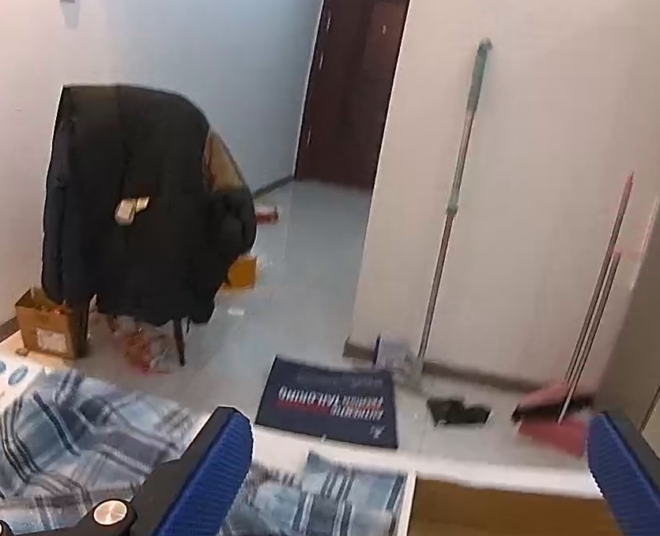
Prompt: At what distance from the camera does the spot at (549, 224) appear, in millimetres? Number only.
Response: 1429

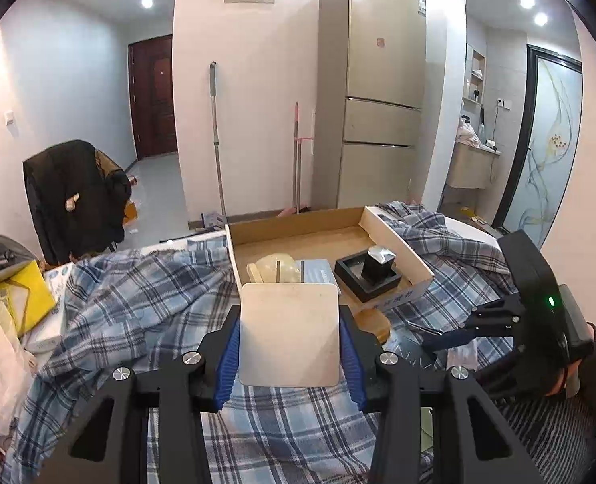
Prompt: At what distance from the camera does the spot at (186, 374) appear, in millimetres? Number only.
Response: 64

